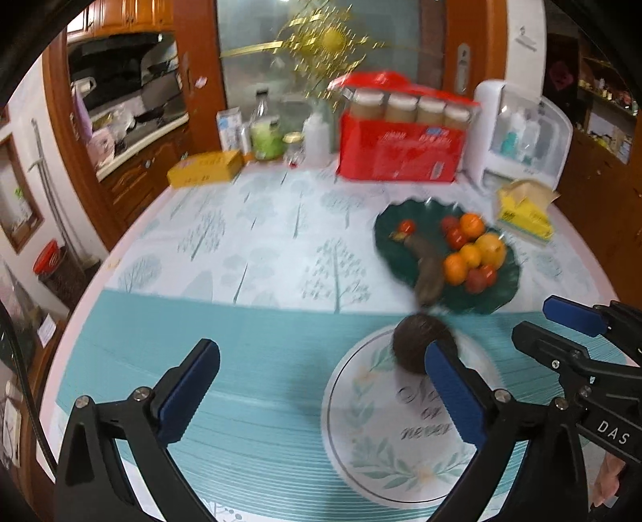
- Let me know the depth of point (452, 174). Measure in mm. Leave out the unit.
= 485
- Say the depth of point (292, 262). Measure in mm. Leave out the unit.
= 339
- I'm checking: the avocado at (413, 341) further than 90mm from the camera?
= yep
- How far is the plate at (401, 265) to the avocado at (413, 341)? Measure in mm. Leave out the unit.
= 135
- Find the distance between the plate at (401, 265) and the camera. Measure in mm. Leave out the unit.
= 310
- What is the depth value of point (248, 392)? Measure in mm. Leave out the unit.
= 218
